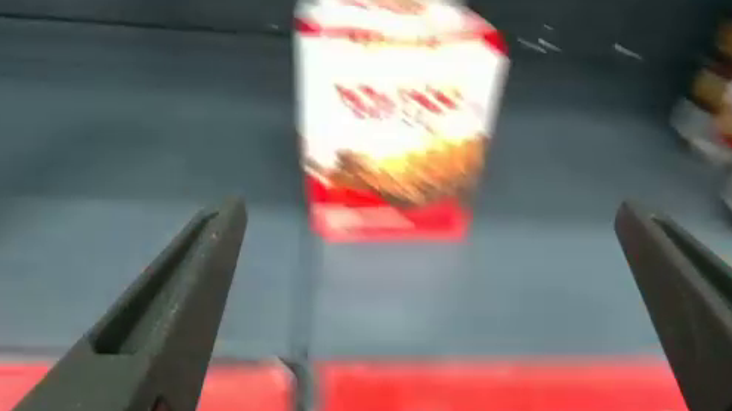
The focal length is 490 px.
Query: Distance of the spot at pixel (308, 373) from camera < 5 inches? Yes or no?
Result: no
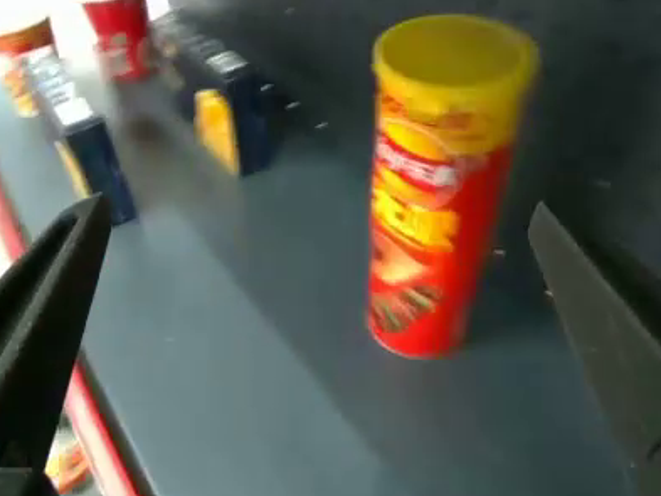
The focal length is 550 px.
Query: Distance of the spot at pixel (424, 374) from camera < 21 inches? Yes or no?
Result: yes
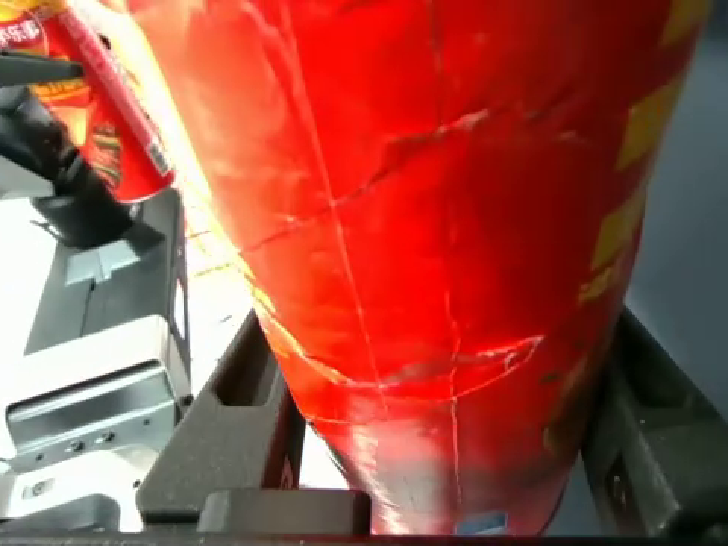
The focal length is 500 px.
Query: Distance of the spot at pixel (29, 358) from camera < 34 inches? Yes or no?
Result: yes
